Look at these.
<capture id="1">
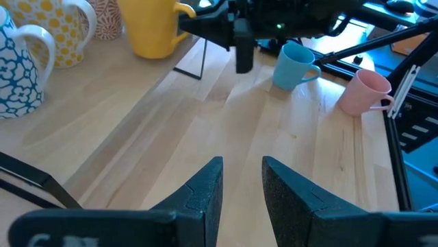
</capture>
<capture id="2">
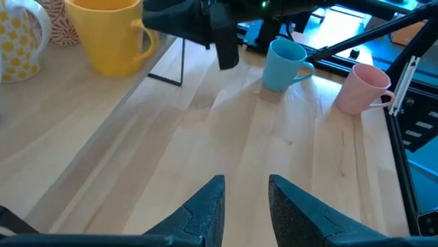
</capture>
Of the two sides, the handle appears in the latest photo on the left.
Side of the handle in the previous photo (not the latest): left.
